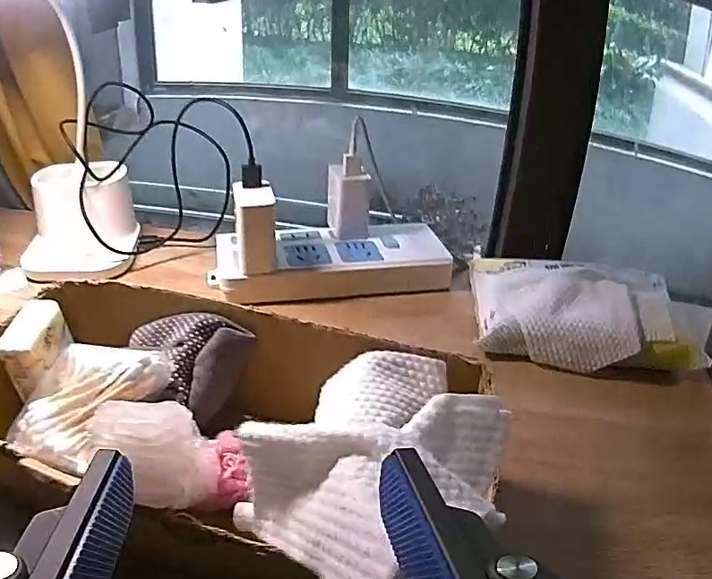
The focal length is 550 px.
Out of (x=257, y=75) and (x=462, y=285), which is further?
(x=257, y=75)

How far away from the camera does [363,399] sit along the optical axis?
0.785 ft

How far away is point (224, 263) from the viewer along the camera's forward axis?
0.417 m

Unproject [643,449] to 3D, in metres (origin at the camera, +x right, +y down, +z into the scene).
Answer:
(0.192, 0.099, 0.315)

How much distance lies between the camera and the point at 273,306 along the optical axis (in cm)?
41.9

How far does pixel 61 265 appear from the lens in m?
0.419

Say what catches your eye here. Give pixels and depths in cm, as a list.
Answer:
- white cloth (353, 490): 16.5 cm
- counter (604, 445): 31.8 cm

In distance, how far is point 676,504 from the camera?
10.93 inches

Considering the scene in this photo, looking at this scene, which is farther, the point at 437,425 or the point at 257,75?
the point at 257,75

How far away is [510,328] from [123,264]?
1.027ft

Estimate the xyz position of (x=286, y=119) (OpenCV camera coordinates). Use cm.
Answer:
(-7.3, -18.8, 58.7)

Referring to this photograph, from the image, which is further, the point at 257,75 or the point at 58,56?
the point at 257,75

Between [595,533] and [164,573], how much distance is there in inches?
8.89

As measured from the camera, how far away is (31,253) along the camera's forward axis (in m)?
0.429

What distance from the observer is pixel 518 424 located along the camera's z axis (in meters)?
0.330

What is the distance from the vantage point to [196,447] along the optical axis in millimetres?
198

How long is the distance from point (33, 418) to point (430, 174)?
47.6 cm

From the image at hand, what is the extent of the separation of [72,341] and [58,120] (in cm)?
26.2
